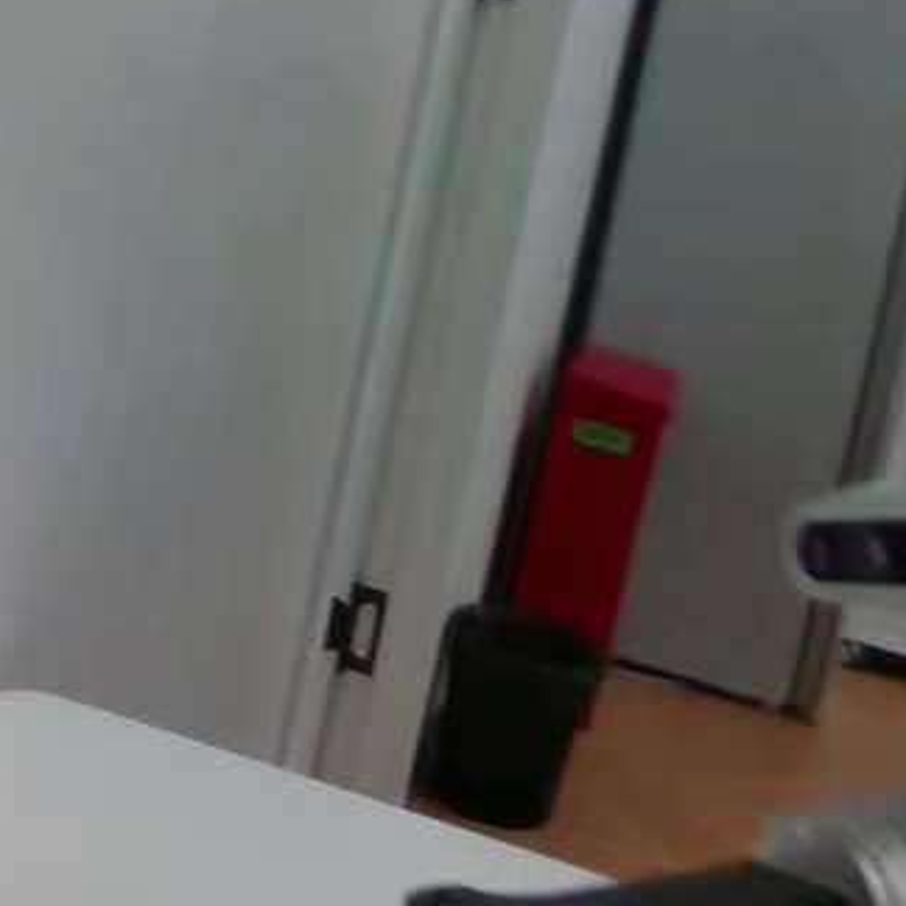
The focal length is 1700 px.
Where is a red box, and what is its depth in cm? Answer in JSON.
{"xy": [616, 401], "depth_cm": 258.6}
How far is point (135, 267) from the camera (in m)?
0.80
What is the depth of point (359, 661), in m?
2.18
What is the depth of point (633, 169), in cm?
279.7
